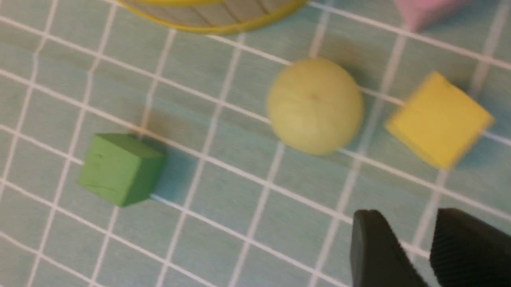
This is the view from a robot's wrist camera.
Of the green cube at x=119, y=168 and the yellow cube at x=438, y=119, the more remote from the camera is the green cube.
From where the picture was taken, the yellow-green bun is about 7.9 inches away.
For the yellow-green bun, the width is 2.3 inches.
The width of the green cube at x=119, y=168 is 1.9 inches.
